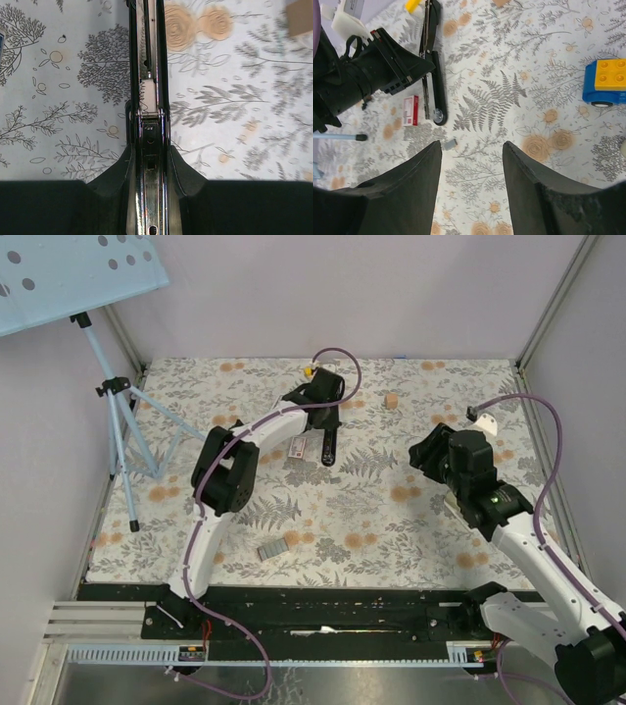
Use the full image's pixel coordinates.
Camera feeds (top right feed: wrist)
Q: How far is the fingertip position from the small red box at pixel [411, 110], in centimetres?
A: It measures 34.8 centimetres.
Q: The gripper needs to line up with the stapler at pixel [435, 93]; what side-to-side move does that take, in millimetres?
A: 74 millimetres to the left, more or less.
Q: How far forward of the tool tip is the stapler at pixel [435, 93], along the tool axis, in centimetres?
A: 22.9 centimetres along the approach axis.
